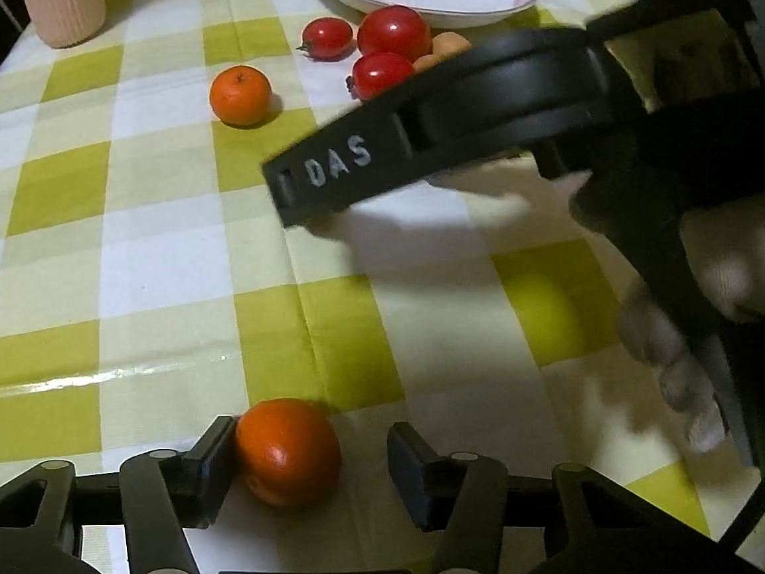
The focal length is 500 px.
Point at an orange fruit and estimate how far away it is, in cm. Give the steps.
Pixel: (286, 442)
Opposite edges: (278, 398), (298, 505)
Apparent span = √((298 − 278)² + (505 − 398)²) = 109 px
True span ≈ 3.3 cm
Distance = focal length × true span / apparent span = 500 × 3.3 / 109 = 15.1 cm
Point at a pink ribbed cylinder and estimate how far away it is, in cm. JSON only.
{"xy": [76, 1], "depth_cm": 26.0}
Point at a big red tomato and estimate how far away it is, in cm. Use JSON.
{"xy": [393, 28], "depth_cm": 23.8}
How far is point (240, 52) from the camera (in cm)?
27.6
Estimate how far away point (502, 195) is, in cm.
22.1
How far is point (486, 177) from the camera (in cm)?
22.7
